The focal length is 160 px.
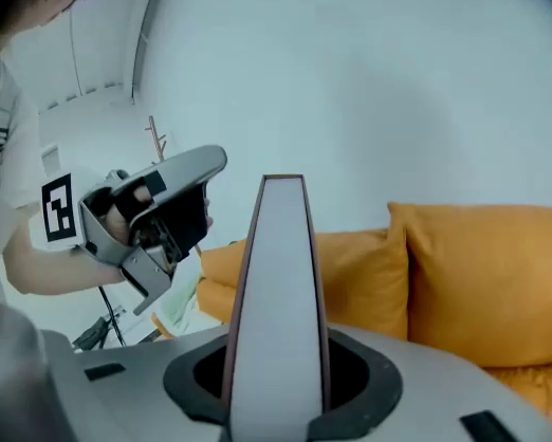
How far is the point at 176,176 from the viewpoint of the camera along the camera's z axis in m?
0.12

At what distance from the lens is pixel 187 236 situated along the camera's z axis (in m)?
0.17

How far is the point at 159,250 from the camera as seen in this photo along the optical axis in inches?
4.96

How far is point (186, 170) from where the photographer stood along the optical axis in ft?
0.42

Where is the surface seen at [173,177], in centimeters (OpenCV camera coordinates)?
(-8.6, -3.9, 12.3)

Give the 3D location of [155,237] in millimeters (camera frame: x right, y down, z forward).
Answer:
(-119, 14, 137)

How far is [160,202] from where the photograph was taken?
0.377 ft

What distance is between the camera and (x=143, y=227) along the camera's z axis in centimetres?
12.6

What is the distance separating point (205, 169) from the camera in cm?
13.7

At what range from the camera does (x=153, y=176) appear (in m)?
0.11

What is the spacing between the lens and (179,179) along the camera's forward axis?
0.12 metres
